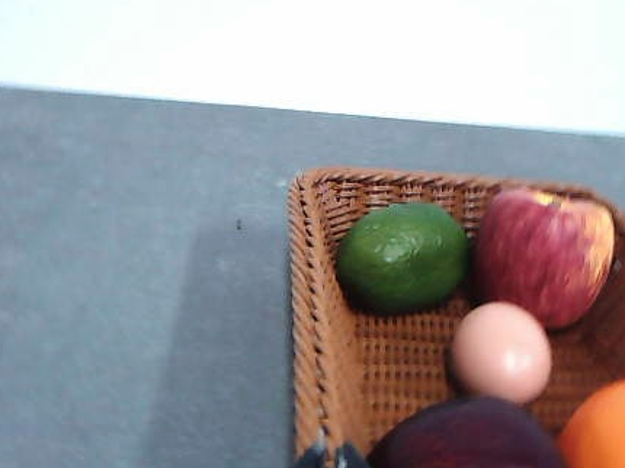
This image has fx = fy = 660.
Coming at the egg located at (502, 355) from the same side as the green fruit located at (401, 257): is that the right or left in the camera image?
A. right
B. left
B. left
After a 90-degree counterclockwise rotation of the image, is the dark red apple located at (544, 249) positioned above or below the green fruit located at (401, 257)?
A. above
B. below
A. above
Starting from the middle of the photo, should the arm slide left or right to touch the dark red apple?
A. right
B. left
A. right
